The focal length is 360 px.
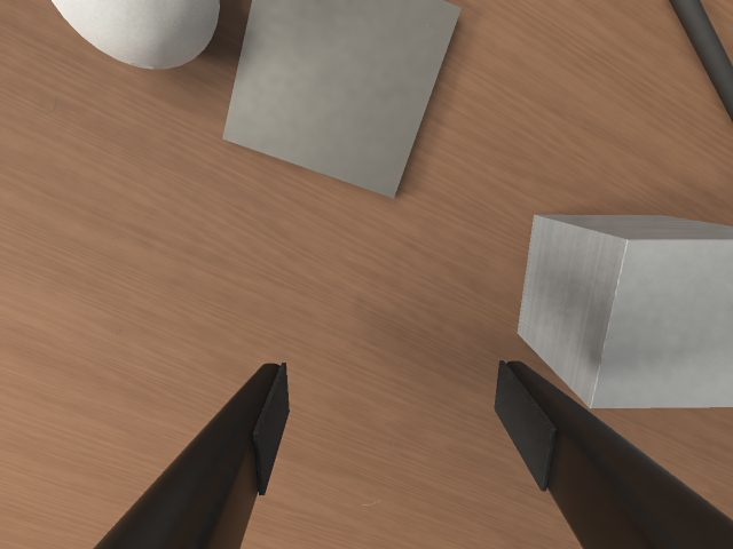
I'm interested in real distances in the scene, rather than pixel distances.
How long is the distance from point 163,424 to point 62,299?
3.34 inches

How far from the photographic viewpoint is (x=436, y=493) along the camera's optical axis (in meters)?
0.221

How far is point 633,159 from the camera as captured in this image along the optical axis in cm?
16.7

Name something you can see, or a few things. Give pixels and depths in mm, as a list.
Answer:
- pen [707, 48]: 149 mm
- tile [339, 84]: 148 mm
- cube [632, 309]: 120 mm

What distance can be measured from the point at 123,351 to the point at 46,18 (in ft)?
0.495

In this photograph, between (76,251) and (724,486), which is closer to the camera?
(76,251)

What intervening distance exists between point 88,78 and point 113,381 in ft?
0.486

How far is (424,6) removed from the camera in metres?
0.141

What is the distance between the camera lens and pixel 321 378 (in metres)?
0.196

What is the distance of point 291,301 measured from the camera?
0.183 m

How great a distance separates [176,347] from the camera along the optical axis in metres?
0.189

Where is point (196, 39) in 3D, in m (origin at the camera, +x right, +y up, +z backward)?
(-0.059, 0.081, -0.124)

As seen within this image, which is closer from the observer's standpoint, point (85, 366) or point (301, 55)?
point (301, 55)

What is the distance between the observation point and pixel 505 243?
6.97 inches

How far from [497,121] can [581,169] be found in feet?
0.153

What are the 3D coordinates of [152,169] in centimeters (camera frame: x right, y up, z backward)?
(-9.7, 4.8, -16.3)

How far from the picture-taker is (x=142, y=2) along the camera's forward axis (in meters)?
0.106

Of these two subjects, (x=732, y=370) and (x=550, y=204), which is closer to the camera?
(x=732, y=370)
